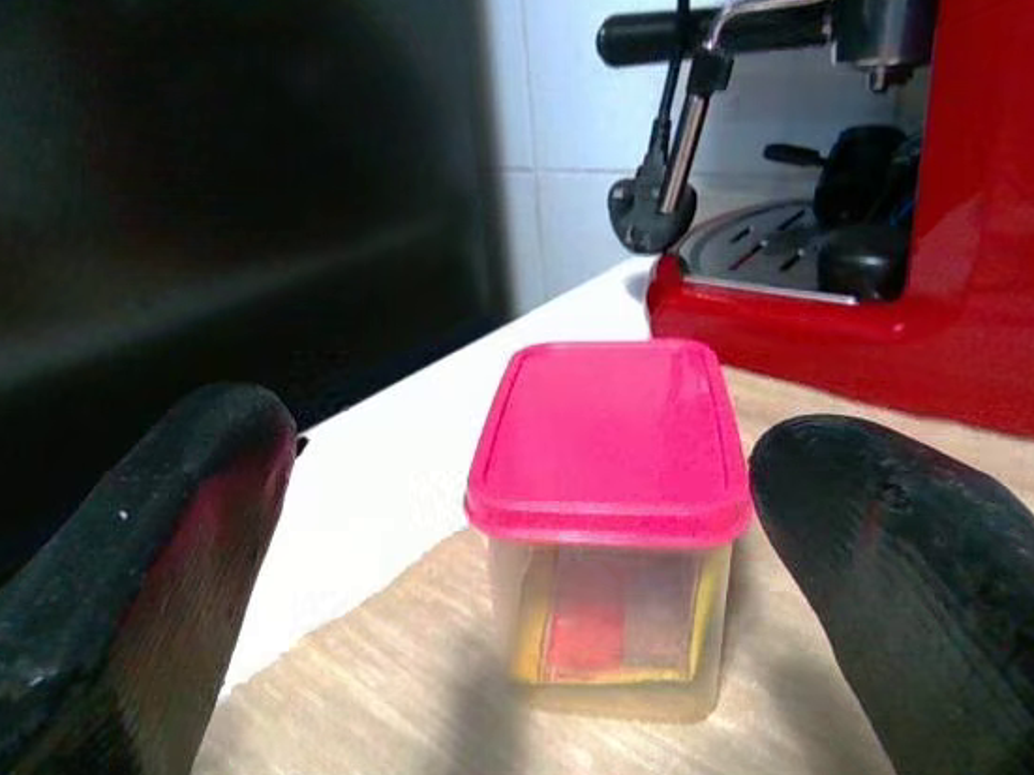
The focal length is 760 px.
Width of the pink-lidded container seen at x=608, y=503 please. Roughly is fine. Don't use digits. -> Six centimetres
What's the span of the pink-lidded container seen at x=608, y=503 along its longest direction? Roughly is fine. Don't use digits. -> Ten centimetres
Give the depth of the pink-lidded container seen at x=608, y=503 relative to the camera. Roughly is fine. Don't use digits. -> Sixteen centimetres
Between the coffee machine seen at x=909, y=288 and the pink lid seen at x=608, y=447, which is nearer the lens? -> The pink lid
